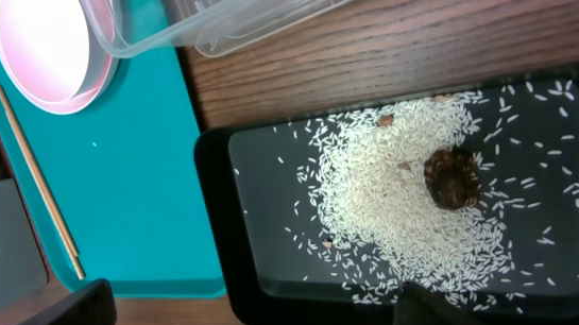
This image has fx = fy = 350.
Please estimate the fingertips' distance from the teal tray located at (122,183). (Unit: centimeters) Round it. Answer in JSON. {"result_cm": 33}
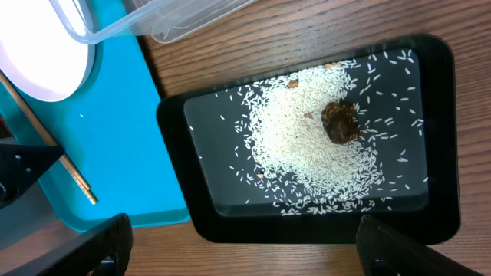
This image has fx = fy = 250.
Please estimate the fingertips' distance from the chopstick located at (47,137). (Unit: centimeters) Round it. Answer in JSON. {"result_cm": 44}
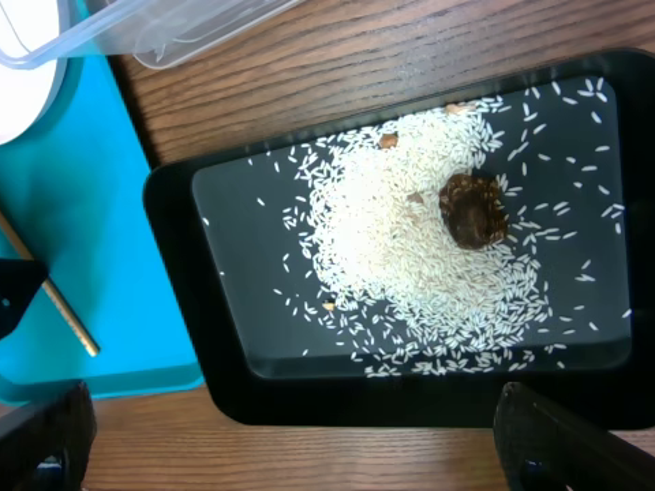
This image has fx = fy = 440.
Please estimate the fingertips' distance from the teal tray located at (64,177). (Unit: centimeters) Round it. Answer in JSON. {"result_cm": 31}
